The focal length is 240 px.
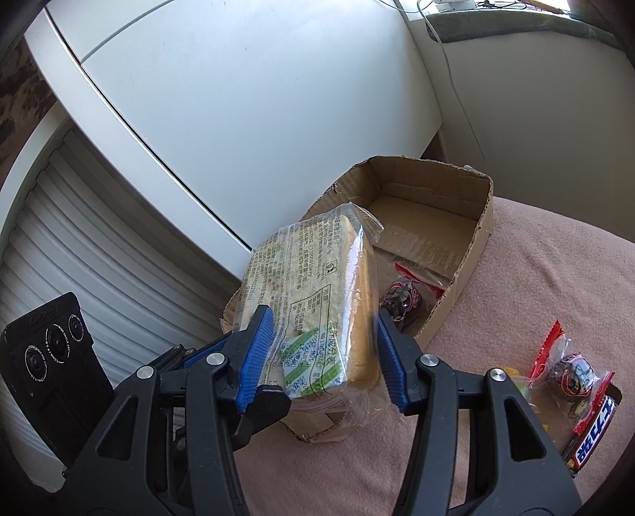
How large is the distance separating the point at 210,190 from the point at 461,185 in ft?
0.888

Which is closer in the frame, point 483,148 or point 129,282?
point 129,282

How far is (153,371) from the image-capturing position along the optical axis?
0.204ft

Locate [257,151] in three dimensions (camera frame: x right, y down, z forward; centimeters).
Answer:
(-7.7, -12.4, 28.3)

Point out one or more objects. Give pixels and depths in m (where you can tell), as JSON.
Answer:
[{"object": "cardboard box", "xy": [472, 245], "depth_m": 0.147}, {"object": "wrapped bread pack", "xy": [314, 310], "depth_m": 0.107}, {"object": "pink cloth", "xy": [536, 277]}, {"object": "red-wrapped snack", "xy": [572, 369]}]

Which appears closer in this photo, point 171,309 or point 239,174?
point 239,174

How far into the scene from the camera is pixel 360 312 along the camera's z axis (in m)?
0.102

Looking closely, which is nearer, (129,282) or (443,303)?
(443,303)

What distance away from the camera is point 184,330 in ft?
1.352

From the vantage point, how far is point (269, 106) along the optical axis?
272mm

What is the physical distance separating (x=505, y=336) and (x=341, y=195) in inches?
9.09

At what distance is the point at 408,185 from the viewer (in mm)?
270

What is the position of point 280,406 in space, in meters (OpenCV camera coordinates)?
(-0.015, 0.063, 0.084)

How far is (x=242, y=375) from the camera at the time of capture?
71 millimetres

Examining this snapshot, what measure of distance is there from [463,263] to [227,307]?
0.726 feet

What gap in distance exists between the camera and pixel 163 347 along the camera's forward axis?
387 millimetres

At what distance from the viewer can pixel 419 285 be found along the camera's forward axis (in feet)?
0.688
